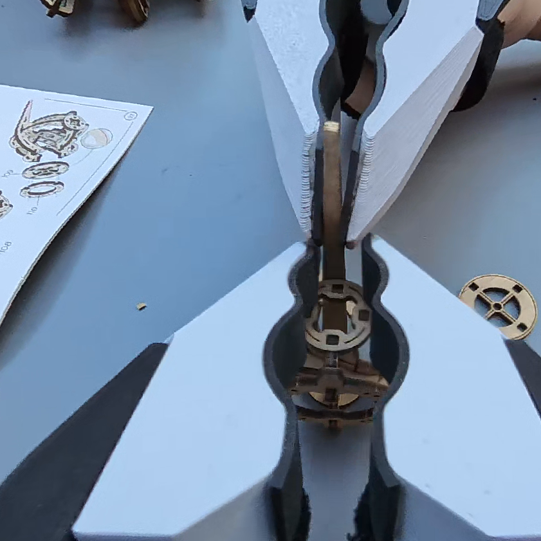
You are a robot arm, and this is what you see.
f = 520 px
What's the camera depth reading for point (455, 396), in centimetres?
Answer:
7.9 centimeters
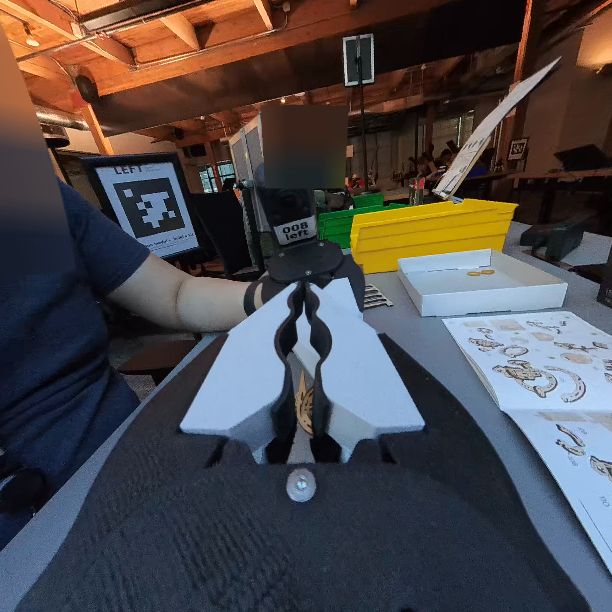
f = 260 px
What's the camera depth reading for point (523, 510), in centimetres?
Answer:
5.0 centimeters
